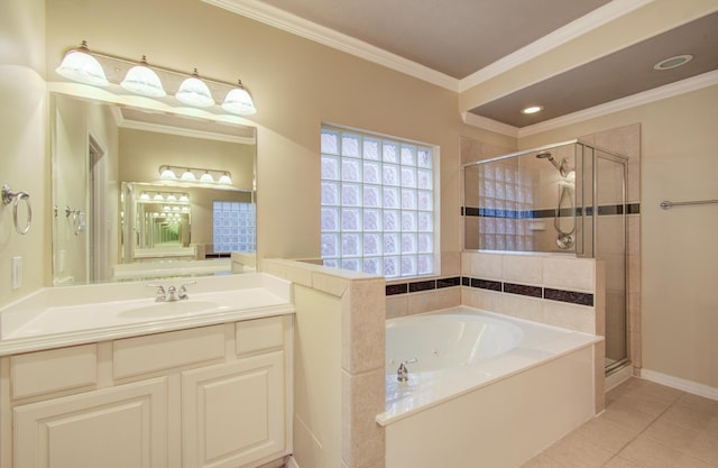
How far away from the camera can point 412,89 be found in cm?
266

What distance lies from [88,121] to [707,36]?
11.0 feet

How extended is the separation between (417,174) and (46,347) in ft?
8.27

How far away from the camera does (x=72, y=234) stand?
1.55m

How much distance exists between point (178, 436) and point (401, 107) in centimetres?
249

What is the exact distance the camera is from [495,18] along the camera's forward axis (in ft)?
6.74

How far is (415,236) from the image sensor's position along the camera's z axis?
9.25 ft

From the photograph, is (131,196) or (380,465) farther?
(131,196)

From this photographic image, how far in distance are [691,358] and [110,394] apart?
363 cm

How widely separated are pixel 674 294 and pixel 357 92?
2.88 metres

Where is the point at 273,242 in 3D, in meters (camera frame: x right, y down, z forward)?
(-0.54, 0.06, 2.03)

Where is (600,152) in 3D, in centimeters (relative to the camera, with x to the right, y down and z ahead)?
(190, -64, 254)

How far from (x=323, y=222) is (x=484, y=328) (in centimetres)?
148

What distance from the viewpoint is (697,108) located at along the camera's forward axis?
93.7 inches

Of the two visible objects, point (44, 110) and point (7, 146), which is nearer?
point (7, 146)

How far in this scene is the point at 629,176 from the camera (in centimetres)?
272

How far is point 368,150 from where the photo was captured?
2570 mm

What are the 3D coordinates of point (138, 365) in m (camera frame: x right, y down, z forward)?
(-0.85, 0.51, 1.24)

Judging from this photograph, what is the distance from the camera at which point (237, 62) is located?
1.92 meters

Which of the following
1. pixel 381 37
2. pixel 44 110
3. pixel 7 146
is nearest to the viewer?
pixel 7 146

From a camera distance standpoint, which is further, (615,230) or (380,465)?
(615,230)

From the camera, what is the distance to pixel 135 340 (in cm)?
124

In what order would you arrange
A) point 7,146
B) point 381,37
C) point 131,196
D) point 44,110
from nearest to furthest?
point 7,146, point 44,110, point 131,196, point 381,37
